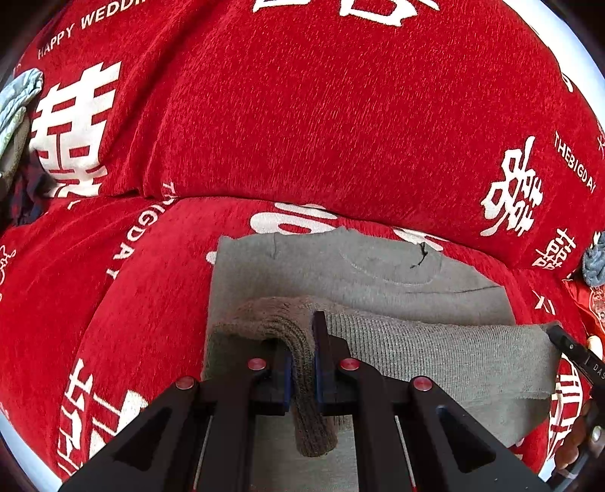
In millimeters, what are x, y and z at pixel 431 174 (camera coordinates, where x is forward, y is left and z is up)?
(269, -173, 114)

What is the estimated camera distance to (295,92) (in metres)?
0.22

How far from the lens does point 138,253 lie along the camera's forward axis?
0.27 m

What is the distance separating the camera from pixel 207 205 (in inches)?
13.52

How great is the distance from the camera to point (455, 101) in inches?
8.12

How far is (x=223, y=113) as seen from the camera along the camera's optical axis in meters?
0.24

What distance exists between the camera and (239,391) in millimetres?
63

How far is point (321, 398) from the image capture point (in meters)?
0.07

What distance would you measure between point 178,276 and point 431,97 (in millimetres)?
380

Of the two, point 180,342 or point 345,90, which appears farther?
point 345,90

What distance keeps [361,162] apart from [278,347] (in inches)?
9.97

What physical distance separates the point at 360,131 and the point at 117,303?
358 mm

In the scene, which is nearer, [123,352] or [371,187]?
[123,352]

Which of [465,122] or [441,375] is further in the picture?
[465,122]

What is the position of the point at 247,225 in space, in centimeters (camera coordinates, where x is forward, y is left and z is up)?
(31.8, 8.0, 4.6)

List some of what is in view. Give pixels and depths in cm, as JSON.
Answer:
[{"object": "sofa cover", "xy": [340, 133], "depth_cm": 24.8}, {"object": "small grey knit garment", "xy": [378, 265], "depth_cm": 29.4}]

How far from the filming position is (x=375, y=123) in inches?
9.31

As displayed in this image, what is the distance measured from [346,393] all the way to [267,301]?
2.63 inches
